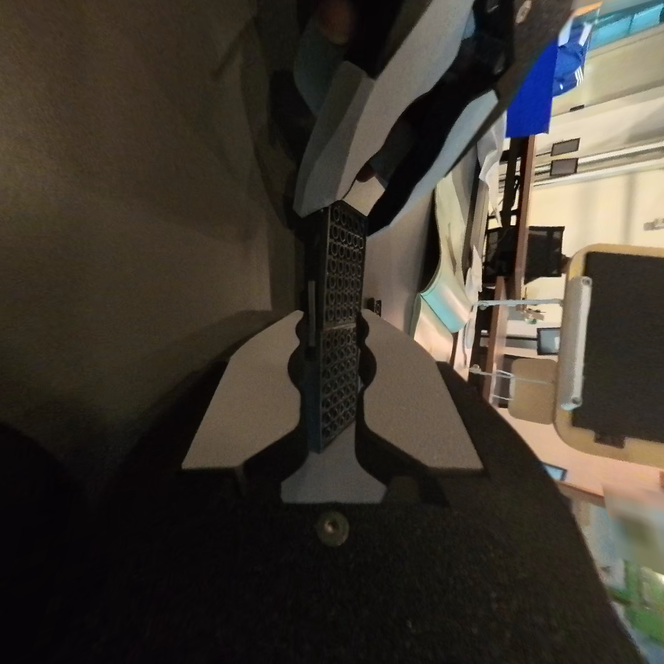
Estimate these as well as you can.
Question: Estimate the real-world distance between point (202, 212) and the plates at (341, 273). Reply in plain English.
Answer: Around 7.2 cm.

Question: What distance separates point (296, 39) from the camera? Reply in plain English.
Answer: The depth is 13.1 cm.

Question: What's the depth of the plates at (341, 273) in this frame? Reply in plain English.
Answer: That's 14.9 cm.

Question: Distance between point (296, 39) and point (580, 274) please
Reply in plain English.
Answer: Just about 54.1 cm.

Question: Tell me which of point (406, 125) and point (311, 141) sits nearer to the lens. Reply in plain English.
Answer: Point (311, 141), by the look of it.

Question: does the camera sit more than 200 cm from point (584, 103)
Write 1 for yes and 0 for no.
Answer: 1

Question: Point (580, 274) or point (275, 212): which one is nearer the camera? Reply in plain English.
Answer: Point (275, 212) is in front.

